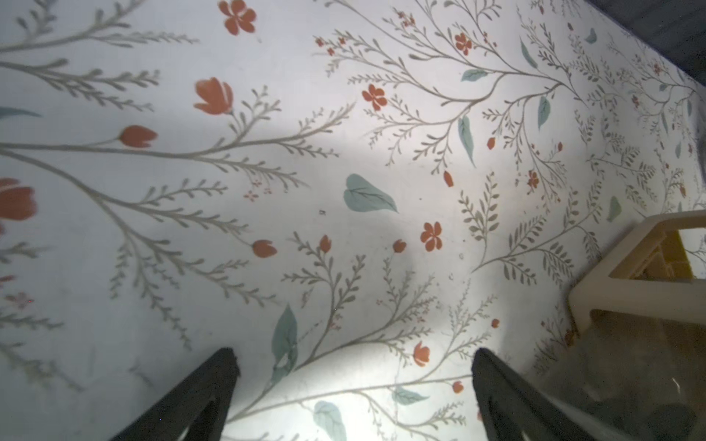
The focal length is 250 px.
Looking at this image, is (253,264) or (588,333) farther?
(588,333)

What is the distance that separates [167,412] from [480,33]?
252 millimetres

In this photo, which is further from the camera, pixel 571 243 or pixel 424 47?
pixel 571 243

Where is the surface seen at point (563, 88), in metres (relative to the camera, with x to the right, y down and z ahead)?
(0.186, -0.109, 0.218)

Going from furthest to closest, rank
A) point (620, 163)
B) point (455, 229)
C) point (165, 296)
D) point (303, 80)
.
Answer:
point (620, 163) > point (455, 229) > point (303, 80) > point (165, 296)

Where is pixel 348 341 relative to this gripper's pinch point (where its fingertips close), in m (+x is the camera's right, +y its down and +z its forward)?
(-0.002, 0.004, 0.022)

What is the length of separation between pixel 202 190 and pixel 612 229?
1.059ft

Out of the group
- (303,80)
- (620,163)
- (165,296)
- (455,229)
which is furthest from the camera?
(620,163)

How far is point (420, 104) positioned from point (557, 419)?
14.4 cm

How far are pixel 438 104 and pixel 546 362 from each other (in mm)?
179

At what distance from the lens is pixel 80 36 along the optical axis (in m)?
0.090

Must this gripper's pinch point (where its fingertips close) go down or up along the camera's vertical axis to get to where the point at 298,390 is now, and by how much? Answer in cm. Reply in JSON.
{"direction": "down", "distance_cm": 1.8}

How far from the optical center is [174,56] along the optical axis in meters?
0.102

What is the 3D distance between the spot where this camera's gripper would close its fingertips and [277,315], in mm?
36

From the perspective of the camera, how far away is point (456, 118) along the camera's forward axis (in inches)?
6.37

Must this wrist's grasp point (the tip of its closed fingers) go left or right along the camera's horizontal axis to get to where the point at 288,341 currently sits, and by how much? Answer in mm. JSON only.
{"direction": "left", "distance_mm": 28}

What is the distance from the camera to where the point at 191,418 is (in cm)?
7.1

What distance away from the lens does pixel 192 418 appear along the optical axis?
0.233ft

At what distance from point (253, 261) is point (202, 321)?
2.7 cm

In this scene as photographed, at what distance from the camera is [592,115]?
0.765 feet

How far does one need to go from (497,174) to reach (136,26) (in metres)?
0.204

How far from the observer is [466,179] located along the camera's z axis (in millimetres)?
159

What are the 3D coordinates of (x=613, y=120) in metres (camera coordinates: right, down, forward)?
(0.263, -0.094, 0.249)

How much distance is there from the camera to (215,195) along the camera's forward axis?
102mm

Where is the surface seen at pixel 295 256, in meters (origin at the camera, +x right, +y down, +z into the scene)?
(-0.026, 0.015, 0.112)

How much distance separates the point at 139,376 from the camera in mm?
86

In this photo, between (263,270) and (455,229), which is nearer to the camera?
(263,270)
